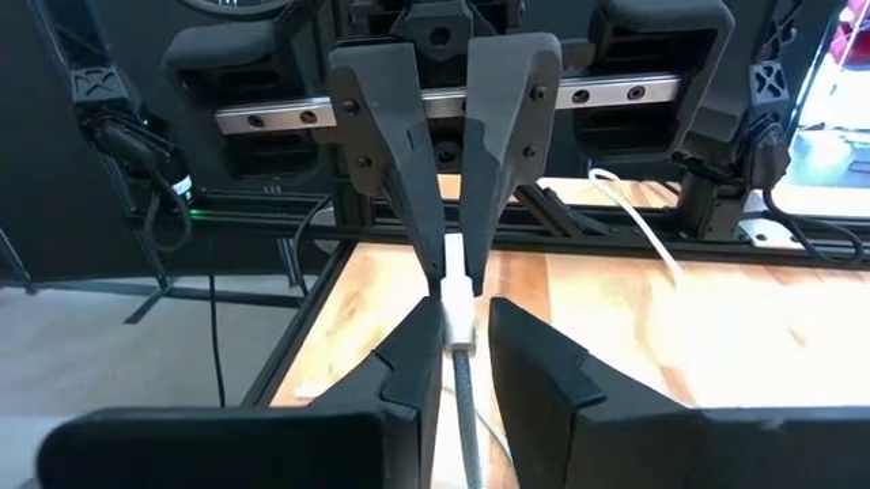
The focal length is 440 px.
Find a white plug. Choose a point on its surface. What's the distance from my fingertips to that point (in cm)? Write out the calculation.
Where the fingertips would meet: pixel (476, 316), depth ≈ 10.9 cm
White plug: pixel (457, 291), depth ≈ 11.3 cm
Forward = object depth - fingertip depth = 11.3 - 10.9 = 0.4 cm
Right of the fingertips ≈ -0.4 cm
Down from the fingertips ≈ -0.6 cm
Total distance = √(forward² + right² + down²) = √(0.4² + (-0.4)² + (-0.6)²) = 0.8 cm
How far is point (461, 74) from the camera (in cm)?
16.3
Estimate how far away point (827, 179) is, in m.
2.476
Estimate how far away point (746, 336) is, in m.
0.346
